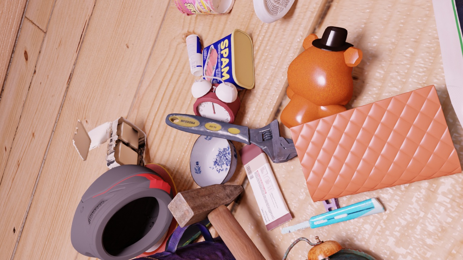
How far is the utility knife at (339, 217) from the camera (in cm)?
47.5
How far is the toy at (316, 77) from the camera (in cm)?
49.0
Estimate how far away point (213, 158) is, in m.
0.622
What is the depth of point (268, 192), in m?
0.574
